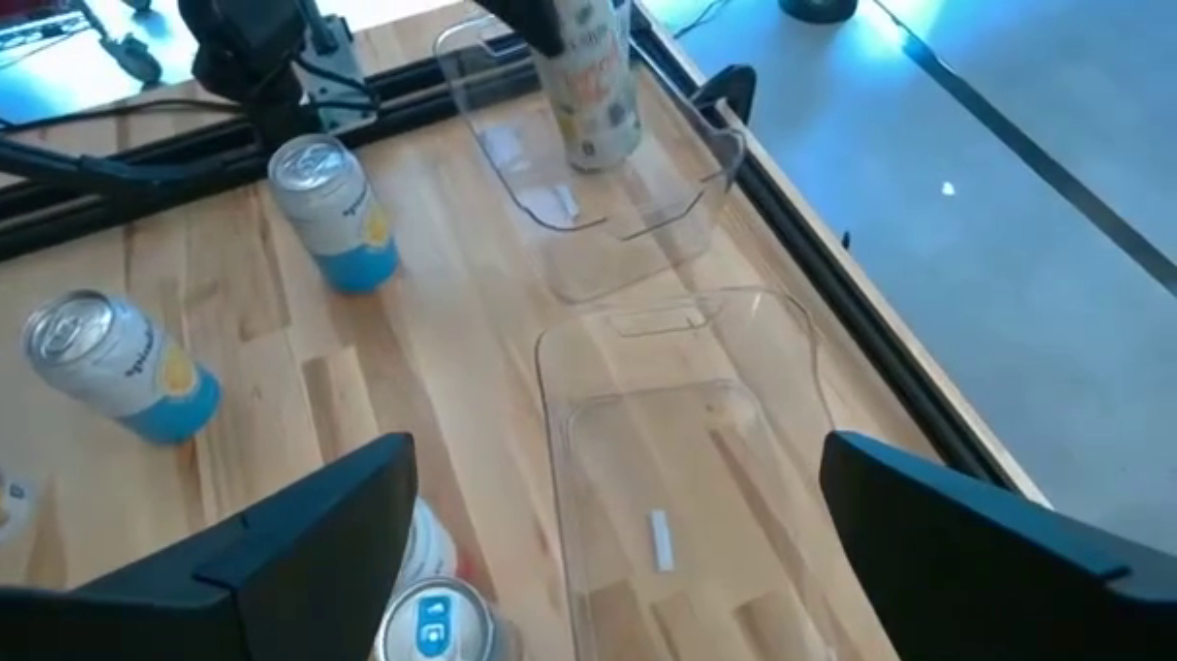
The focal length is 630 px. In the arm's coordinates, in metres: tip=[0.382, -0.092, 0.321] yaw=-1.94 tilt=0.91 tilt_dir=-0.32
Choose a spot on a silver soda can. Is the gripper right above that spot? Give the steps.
Silver soda can: at (446, 640)
Where the gripper would land: (619, 658)
Error right in the image ~ -0.077 m
Error up in the image ~ -0.006 m (as if seen from straight overhead; perspective puts the point's pixel above the landing spot)
Image right, in the arm's axes = (cos(yaw), sin(yaw)) = (cos(-1.94), sin(-1.94)) = (-0.361, -0.933)
Image up, in the arm's axes = (-sin(yaw), cos(yaw)) = (0.933, -0.361)
Move = error right * image right + error up * image up = -0.077 * (-0.361, -0.933) + (-0.006) * (0.933, -0.361) = (0.022, 0.074) m
Goal = tip + move = (0.382, -0.092) + (0.022, 0.074) = (0.404, -0.018) m
Length of the move = sqrt(0.022**2 + 0.074**2) = 0.077 m
Lined up (within 0.02 m)? 0.077 >= 0.02, so no
